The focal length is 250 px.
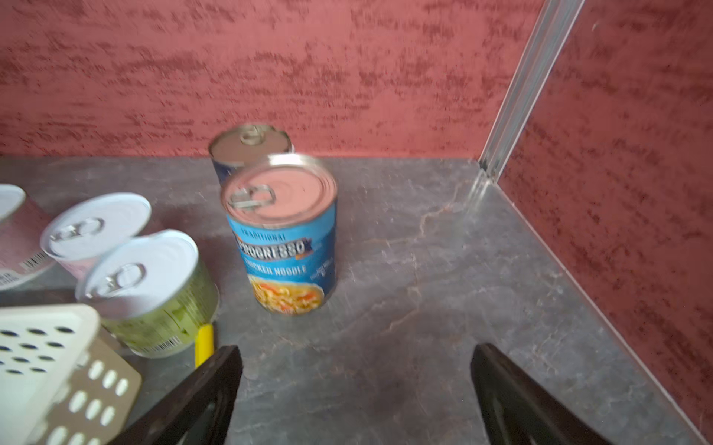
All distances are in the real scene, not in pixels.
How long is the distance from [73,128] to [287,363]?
510 mm

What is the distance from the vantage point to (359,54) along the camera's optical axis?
0.371m

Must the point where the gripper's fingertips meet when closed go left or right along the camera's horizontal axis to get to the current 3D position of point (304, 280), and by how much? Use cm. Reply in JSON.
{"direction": "left", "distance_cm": 3.9}

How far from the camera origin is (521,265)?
0.289 metres

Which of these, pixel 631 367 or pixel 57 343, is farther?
pixel 631 367

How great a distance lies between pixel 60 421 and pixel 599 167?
1.695 ft

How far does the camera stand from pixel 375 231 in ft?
1.041

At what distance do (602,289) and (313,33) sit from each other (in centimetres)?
48.6

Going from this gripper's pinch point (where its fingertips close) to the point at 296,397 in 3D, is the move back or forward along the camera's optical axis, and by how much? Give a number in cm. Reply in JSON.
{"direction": "forward", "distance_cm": 9.4}

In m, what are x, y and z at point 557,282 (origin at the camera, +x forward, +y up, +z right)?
(0.274, -0.066, 0.226)

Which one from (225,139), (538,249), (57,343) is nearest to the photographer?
(57,343)

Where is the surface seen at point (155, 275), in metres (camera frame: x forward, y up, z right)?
(0.187, -0.040, -0.148)

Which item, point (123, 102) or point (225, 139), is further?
point (123, 102)

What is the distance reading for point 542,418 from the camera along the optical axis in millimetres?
61

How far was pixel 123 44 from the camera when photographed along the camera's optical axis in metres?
0.341

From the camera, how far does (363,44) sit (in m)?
0.363

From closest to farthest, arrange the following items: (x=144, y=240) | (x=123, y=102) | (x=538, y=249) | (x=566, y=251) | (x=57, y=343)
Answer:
(x=57, y=343) < (x=144, y=240) < (x=538, y=249) < (x=566, y=251) < (x=123, y=102)

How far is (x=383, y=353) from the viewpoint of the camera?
0.705ft

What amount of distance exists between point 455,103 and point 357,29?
196 millimetres

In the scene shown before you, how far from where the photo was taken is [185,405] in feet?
0.223

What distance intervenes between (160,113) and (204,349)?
0.376 m

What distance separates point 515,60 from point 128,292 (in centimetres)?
54.6

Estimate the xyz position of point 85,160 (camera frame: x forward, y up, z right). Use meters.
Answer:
(0.395, 0.086, -0.422)

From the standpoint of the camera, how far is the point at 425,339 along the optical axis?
22.5cm

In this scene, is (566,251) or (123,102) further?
(123,102)

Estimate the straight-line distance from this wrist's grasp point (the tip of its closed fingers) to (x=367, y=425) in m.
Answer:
0.123

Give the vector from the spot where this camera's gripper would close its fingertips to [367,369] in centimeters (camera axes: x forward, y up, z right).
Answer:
(11.0, -6.5, 1.2)
